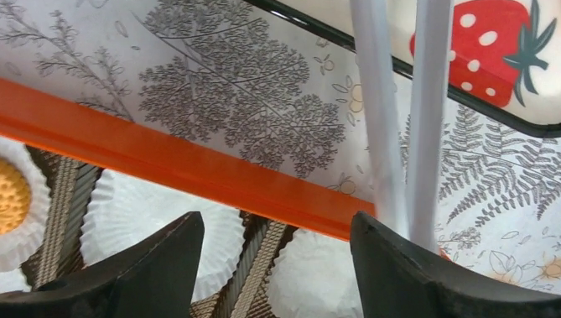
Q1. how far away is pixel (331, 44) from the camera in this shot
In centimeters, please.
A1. It's about 20.3 centimetres away.

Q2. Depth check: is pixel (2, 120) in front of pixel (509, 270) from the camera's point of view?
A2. yes

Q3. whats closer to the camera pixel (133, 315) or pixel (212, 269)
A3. Pixel (133, 315) is nearer.

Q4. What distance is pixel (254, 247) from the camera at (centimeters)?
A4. About 20.2 centimetres.

